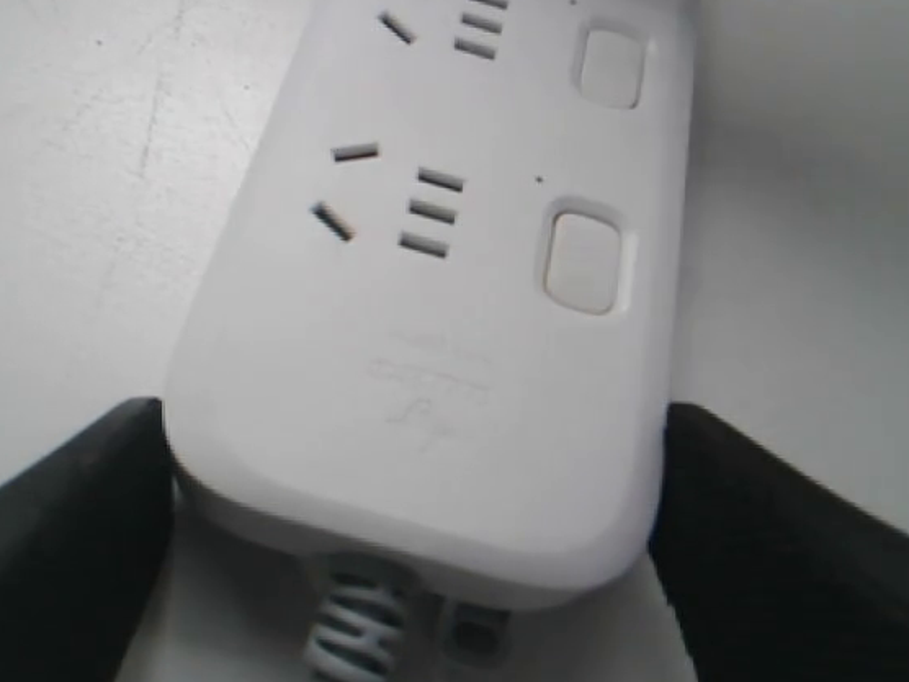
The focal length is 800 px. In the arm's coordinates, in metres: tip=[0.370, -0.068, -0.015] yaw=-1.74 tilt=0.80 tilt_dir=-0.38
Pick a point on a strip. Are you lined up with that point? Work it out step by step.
Strip: at (443, 321)
Spot straight below the gripper: (418, 497)
Offset right in the image ≈ -0.002 m
Offset up in the image ≈ 0.018 m
Image right, in the arm's axes = (cos(yaw), sin(yaw)) = (cos(-1.74), sin(-1.74)) = (-0.168, -0.986)
Image up, in the arm's axes = (-sin(yaw), cos(yaw)) = (0.986, -0.168)
Move = offset right × image right + offset up × image up = -0.002 × (-0.168, -0.986) + 0.018 × (0.986, -0.168) = (0.018, -0.001) m
Target = tip + move = (0.370, -0.068) + (0.018, -0.001) = (0.388, -0.069) m
Length of the move = √(0.018² + (-0.001)²) = 0.018 m
Lined up (within 0.02 m)? 0.018 < 0.02, so yes
